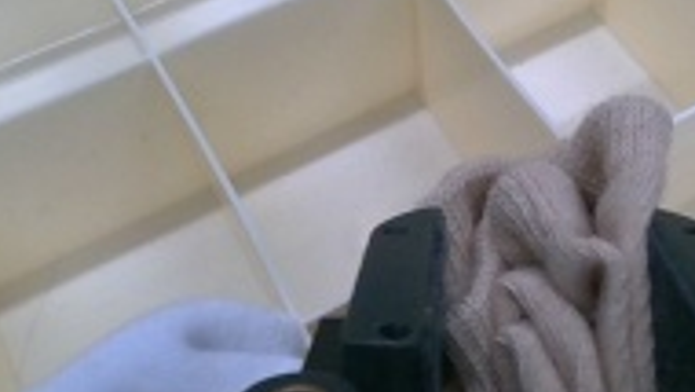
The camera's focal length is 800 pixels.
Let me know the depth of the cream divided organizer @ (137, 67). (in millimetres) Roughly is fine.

158

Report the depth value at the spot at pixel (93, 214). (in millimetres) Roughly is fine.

183

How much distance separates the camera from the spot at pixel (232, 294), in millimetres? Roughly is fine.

182

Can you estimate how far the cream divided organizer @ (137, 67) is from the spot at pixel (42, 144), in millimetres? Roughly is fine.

24

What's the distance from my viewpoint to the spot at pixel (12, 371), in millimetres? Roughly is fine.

178

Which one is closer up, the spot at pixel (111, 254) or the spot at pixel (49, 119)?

spot at pixel (49, 119)

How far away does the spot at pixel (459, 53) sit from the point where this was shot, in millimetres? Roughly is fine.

166

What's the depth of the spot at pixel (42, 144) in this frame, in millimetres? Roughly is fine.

161

